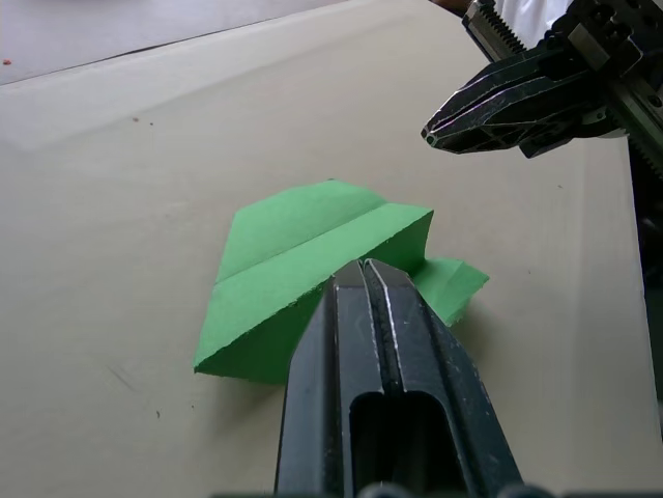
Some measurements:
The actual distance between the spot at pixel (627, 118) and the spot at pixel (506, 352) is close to 4.4 in.
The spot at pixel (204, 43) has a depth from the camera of 11.5 in.
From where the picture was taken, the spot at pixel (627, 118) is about 6.2 in away.
